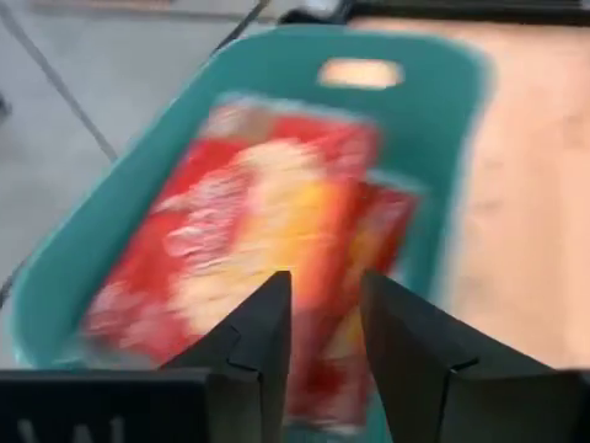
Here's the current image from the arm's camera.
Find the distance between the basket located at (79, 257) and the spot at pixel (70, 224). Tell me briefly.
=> About 1.9 centimetres apart.
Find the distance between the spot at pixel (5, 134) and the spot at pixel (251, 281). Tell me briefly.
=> About 241.4 centimetres apart.
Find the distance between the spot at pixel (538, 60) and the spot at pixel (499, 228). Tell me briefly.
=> About 25.4 centimetres apart.
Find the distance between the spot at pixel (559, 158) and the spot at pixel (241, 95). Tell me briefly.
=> About 27.9 centimetres apart.
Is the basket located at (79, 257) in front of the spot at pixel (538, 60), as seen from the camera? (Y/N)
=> Y
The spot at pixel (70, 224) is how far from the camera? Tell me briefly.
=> Roughly 19.5 centimetres.
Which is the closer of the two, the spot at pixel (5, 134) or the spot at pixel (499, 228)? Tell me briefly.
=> That would be the spot at pixel (499, 228).
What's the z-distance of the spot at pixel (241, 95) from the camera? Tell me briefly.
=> Roughly 30.9 centimetres from the viewpoint.
